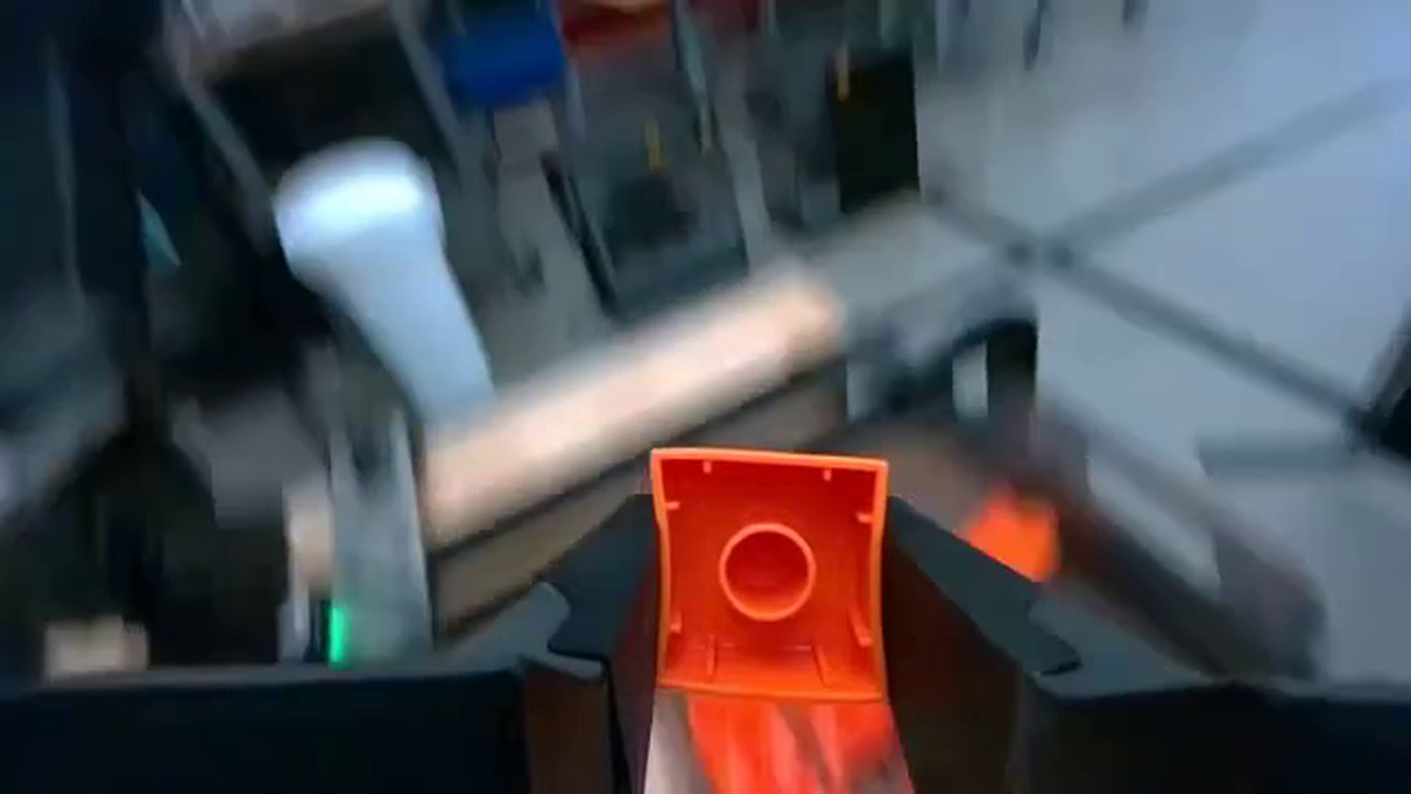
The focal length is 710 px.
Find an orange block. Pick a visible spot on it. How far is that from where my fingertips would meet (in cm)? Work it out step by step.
Where the fingertips would meet: pixel (778, 521), depth: about 10.9 cm
Orange block: pixel (772, 517), depth: about 9.6 cm
Ahead = object depth - fingertip depth = 9.6 - 10.9 = -1.3 cm
Right of the fingertips: about -0.2 cm
Down from the fingertips: about -0.3 cm
Total distance = sqrt(ahead^2 + right^2 + down^2) = sqrt((-1.3)^2 + (-0.2)^2 + (-0.3)^2) = 1.3 cm
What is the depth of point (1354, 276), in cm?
158.2
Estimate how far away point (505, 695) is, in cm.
3.6
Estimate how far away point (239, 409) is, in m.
2.138
